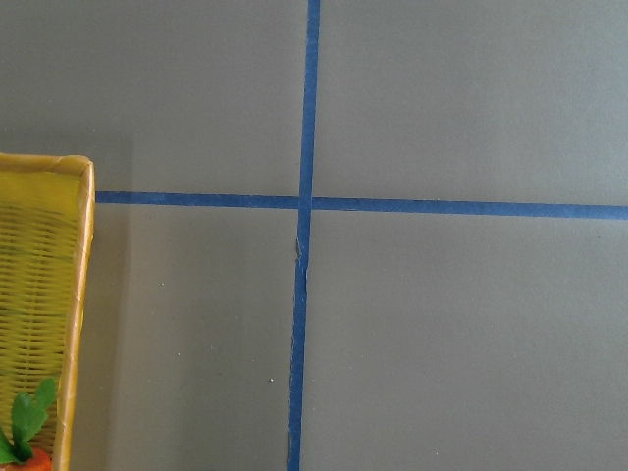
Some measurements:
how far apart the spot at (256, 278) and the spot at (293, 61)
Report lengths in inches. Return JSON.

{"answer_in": 7.0}

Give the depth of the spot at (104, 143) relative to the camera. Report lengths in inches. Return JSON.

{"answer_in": 14.9}

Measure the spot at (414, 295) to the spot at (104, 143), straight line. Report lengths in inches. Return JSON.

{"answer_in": 11.1}

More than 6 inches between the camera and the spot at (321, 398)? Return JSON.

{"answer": true}

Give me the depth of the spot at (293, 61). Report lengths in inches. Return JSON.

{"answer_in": 14.5}

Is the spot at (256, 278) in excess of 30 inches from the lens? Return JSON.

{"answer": false}

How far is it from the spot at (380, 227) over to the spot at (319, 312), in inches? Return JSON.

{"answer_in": 3.3}

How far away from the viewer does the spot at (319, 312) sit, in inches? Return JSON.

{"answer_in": 14.1}

